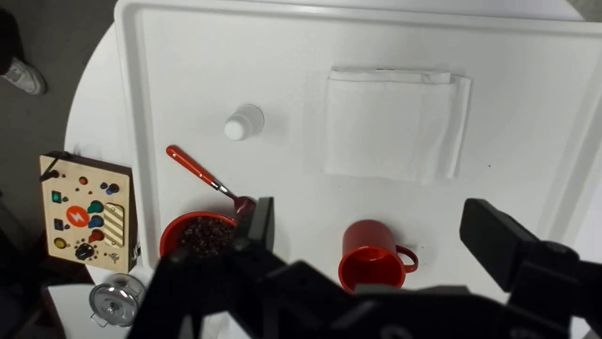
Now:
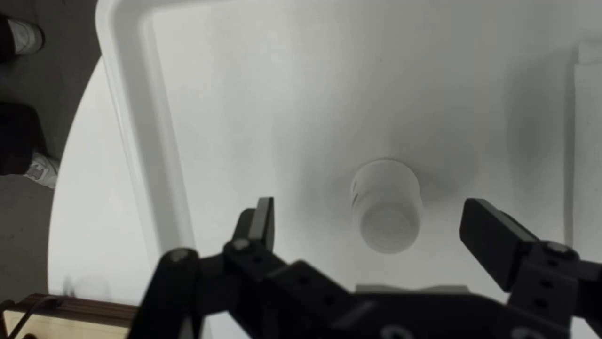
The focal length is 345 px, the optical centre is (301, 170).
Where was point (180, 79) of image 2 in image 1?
[154, 46]
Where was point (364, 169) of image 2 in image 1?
[239, 107]
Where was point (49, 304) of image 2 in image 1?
[67, 156]
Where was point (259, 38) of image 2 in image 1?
[196, 35]
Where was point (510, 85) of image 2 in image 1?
[304, 80]
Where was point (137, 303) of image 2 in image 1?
[117, 163]
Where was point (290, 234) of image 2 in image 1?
[203, 135]
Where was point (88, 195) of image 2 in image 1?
[95, 99]
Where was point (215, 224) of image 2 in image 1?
[165, 125]
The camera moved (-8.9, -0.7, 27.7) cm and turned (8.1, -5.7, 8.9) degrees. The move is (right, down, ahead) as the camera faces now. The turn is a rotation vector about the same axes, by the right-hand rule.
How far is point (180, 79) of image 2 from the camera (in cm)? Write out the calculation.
Match in image 1: (154, 46)
Lens distortion: small
With the camera's turn undone = (154, 46) rotated by (-8.1, 5.7, -8.9) degrees = (185, 122)
Parallax in y = 122 - 79 = 43 px
Pixels from centre = 122 - 170 = -48 px
Depth = (focal length × move down - pixels from centre × move ahead) / parallax = (345 × (-0.7) - (-48) × 27.7) / 43 = (-241.5 - (-1329.6)) / 43 = 1088.1 / 43 = 25.3 cm
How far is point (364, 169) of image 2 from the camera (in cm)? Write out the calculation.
Match in image 1: (239, 107)
Lens distortion: small
With the camera's turn undone = (239, 107) rotated by (-8.1, 5.7, -8.9) degrees = (269, 164)
Parallax in x = 269 - 364 = -95 px
Pixels from centre = 269 - 301 = -32 px
Depth = (focal length × move right - pixels from centre × move ahead) / parallax = (345 × (-8.9) - (-32) × 27.7) / (-95) = (-3070.5 - (-886.4)) / (-95) = -2184.1 / (-95) = 23.0 cm
